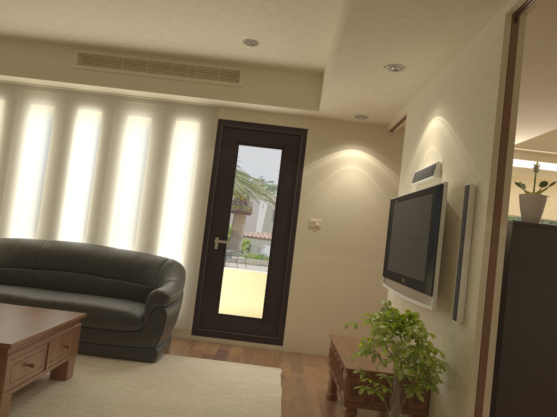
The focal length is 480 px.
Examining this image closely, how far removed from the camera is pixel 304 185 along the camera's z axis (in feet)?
17.6

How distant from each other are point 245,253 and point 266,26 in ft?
7.99

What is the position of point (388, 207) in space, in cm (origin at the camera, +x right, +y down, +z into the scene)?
(121, -1, 534)

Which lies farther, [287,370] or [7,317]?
[287,370]

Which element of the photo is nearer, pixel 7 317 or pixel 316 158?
pixel 7 317

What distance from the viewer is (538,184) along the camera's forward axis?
697 cm

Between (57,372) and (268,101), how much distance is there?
3197 mm

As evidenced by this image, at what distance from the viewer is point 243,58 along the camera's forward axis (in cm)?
493

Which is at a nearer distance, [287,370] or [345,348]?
[345,348]

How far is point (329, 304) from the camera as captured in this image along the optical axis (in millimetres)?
5293

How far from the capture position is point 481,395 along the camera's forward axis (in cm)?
242

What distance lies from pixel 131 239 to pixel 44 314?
6.05 feet

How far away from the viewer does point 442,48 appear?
3.16 metres

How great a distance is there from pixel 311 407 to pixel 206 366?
3.78ft

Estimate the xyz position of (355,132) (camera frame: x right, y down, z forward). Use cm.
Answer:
(86, -85, 539)

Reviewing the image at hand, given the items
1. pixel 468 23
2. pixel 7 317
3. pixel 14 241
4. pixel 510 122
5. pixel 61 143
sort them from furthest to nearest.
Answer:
pixel 61 143 → pixel 14 241 → pixel 7 317 → pixel 468 23 → pixel 510 122

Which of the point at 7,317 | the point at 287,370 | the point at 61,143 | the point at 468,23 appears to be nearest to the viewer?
the point at 468,23

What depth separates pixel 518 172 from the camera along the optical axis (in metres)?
6.66

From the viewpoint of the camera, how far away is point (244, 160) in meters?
5.44

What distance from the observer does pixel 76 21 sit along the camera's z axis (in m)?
4.47

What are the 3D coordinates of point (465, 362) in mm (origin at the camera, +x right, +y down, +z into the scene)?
(974, 804, 2507)

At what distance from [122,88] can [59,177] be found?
4.09 ft

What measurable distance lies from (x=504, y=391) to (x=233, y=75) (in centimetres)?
402
